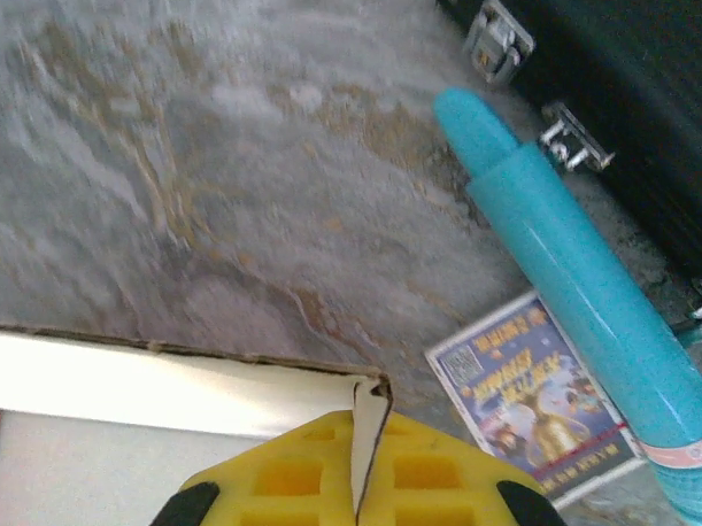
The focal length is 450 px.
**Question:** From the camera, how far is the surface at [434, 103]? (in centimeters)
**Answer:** 18.0 centimeters

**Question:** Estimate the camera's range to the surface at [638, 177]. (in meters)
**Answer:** 0.168 meters

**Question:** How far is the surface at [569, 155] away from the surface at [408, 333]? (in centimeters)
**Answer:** 10.6 centimeters

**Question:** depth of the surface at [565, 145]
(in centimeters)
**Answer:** 18.2 centimeters

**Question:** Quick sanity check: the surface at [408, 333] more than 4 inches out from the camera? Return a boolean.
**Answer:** true

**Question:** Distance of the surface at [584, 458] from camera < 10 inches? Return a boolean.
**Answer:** true

